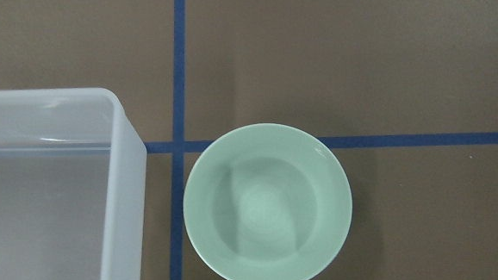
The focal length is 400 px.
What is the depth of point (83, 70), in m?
0.36
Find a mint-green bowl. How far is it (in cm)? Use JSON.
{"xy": [269, 202], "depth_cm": 32.8}
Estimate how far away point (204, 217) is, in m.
0.32
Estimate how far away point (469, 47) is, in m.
0.34
